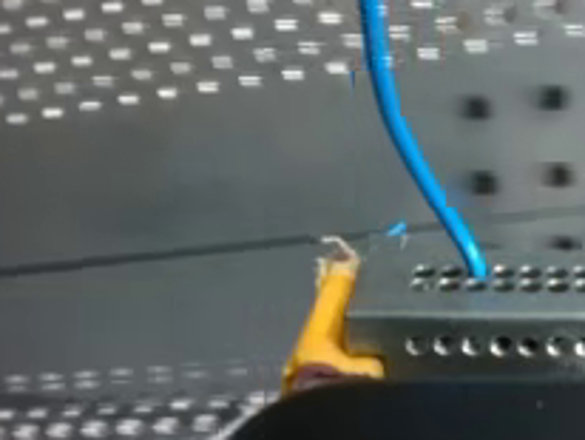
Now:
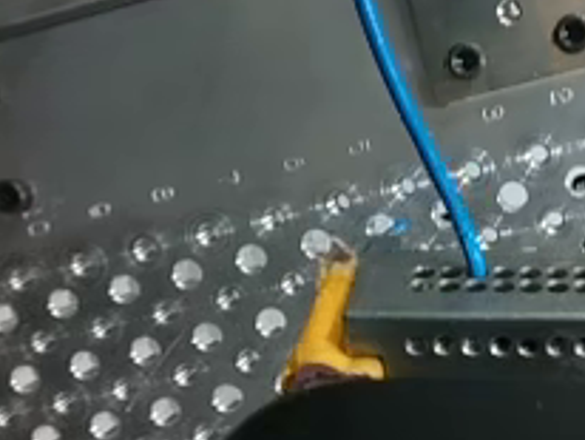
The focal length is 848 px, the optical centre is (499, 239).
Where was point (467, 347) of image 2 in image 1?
moved
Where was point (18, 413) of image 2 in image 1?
out of view
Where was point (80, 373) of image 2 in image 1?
out of view
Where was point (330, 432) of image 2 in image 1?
on the gripper
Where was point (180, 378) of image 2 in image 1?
out of view
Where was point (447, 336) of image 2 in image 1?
moved
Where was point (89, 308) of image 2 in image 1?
out of view
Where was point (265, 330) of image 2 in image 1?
out of view
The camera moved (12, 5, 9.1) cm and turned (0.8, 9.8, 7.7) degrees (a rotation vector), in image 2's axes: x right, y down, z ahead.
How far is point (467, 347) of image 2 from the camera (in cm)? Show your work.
Same point in image 1: it moved, so can't triangulate
Depth by eye ≈ 11.7 cm
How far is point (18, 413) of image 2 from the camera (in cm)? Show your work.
Same point in image 1: out of view, so can't triangulate
Depth by eye ≈ 26.5 cm
